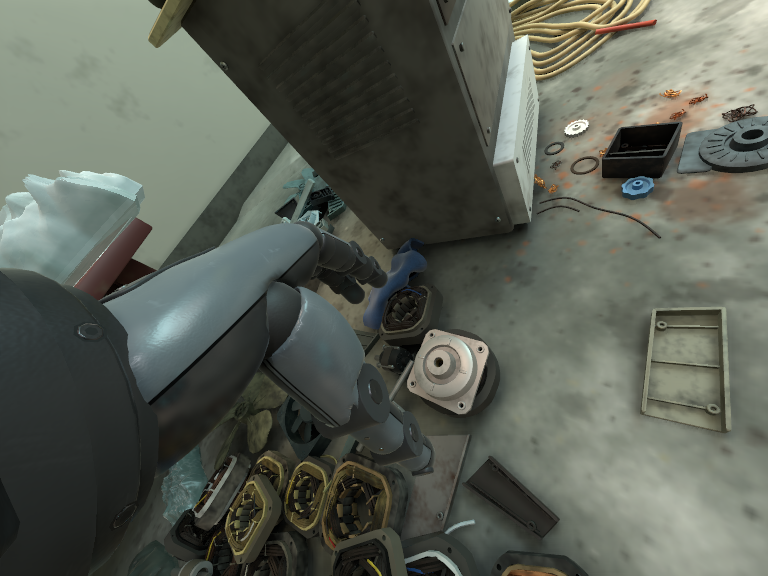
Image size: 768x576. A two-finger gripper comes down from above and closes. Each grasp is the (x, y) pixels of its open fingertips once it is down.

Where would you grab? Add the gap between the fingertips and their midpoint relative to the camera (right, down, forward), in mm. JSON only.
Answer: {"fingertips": [[594, 168], [679, 167]], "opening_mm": 80, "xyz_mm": [298, -144, 334]}

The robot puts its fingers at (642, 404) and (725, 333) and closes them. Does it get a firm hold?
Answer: No

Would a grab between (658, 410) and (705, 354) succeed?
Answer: No

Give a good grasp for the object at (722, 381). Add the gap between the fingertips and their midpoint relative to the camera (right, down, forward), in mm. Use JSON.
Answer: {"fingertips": [[628, 354], [747, 375]], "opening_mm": 68, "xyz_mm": [250, 63, 234]}

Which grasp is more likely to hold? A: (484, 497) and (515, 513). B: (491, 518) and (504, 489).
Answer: B

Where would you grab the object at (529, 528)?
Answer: [[501, 523], [507, 493]]

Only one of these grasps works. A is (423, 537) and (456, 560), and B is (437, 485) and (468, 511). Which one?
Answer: B

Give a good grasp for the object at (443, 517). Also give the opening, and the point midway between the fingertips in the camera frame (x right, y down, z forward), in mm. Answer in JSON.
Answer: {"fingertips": [[437, 487], [469, 507]], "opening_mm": 34, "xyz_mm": [68, 207, 278]}

